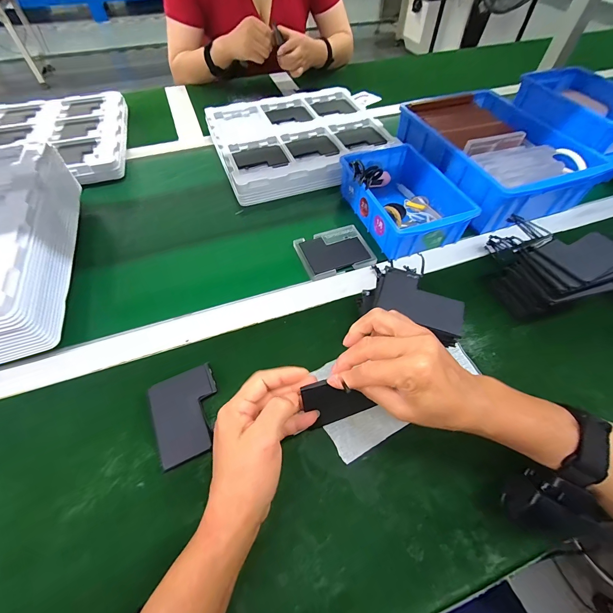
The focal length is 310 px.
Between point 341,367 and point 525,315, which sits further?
point 525,315

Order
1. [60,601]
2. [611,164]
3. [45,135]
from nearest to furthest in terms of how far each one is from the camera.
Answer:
1. [60,601]
2. [611,164]
3. [45,135]

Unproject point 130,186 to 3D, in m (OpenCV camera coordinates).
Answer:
(-0.310, -0.212, 0.541)

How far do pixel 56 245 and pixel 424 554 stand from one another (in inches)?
20.30

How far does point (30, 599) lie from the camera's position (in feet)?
0.77

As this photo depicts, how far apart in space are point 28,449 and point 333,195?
1.700ft

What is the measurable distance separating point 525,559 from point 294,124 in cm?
69.9

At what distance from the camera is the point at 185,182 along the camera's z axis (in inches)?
21.41

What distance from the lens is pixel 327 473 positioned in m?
0.29

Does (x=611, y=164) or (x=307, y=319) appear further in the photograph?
(x=611, y=164)

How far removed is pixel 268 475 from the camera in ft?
0.71

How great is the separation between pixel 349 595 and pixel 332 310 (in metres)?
0.27

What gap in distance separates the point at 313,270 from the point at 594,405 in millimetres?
353

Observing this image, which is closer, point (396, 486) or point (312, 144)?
point (396, 486)

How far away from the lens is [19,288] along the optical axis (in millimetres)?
304

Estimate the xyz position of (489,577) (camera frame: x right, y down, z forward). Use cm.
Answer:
(14.7, 21.9, 24.8)

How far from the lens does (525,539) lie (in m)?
0.26

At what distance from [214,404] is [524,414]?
0.28 meters

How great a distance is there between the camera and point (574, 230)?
0.50m

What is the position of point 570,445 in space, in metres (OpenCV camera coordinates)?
(0.206, 0.109, 0.240)

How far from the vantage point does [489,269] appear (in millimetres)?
420

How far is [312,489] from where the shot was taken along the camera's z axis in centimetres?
28.1

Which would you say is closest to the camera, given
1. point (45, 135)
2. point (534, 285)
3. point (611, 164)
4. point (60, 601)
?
point (60, 601)
